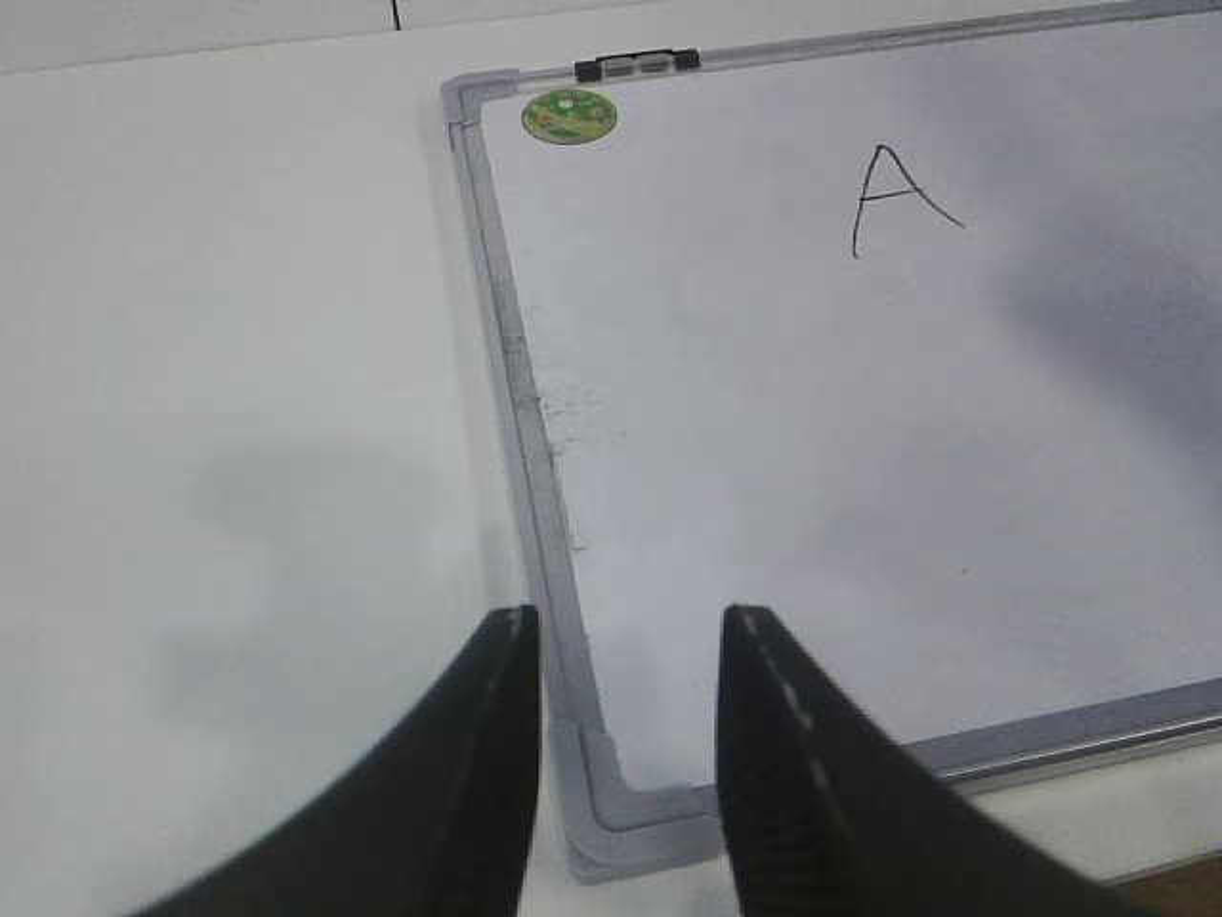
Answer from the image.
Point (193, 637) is 0.000 m above the work surface.
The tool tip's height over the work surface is 0.193 m.
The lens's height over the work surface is 0.308 m.
